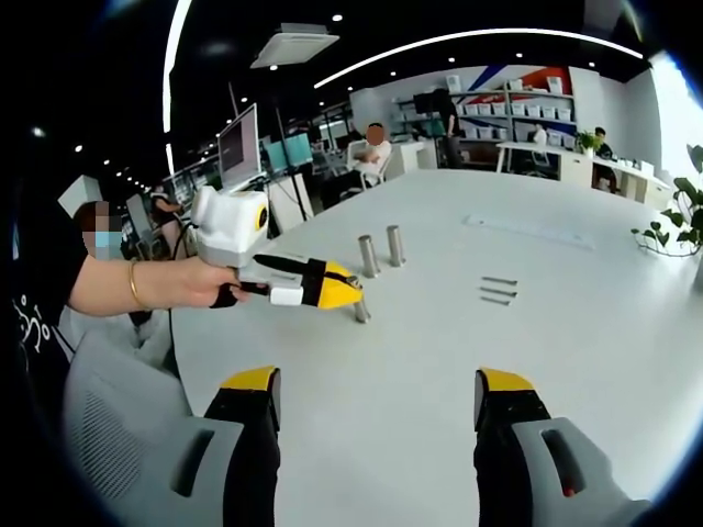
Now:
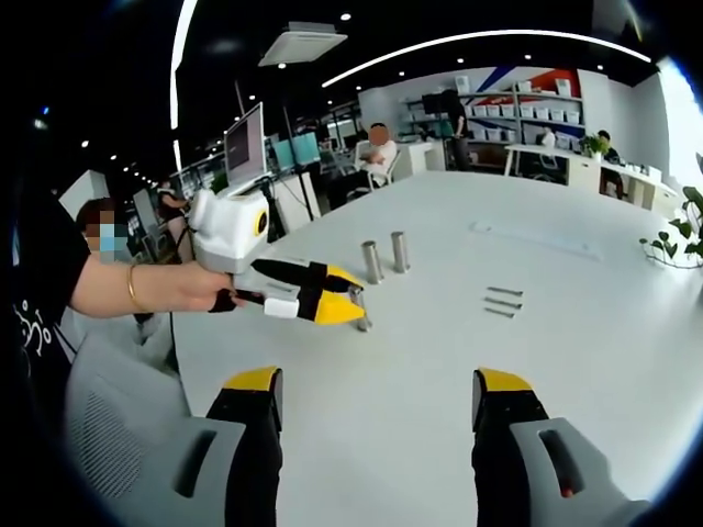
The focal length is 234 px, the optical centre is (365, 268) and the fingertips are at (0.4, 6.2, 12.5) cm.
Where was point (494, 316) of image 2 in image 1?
[489, 304]
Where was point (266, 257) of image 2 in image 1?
[265, 252]
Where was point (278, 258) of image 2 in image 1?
[277, 254]
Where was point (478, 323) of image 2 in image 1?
[473, 313]
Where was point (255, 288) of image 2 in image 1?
[260, 279]
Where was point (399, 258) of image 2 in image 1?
[394, 252]
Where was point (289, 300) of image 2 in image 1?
[294, 288]
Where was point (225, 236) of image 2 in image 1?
[227, 231]
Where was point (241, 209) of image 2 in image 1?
[242, 204]
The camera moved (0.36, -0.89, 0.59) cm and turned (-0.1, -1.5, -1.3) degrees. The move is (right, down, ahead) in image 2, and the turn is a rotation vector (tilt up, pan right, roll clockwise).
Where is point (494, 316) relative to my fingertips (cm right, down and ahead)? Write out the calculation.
Same point in image 1: (489, 304)
Lens distortion: too large to triangulate
Estimated depth: about 24.9 cm
Right of the camera: about 15.6 cm
Down from the camera: about 5.8 cm
From the fingertips = (right, down, depth) - fingertips = (15.6, 5.8, 24.9) - (0.4, 6.2, 12.5) = (15.2, -0.4, 12.4) cm
Between the fingers? no
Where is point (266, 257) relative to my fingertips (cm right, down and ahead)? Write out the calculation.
Same point in image 1: (265, 252)
Lens distortion: small
Corrected for the turn = (265, 252) rotated by (0.1, 1.5, 1.3) degrees = (273, 250)
Parallax in x = 273 - 266 = 7 px, too small to triangulate
Estimated depth: about 24.4 cm
Right of the camera: about -11.0 cm
Down from the camera: about -1.3 cm
From the fingertips = (right, down, depth) - fingertips = (-11.0, -1.3, 24.4) - (0.4, 6.2, 12.5) = (-11.4, -7.5, 11.9) cm
Between the fingers? no
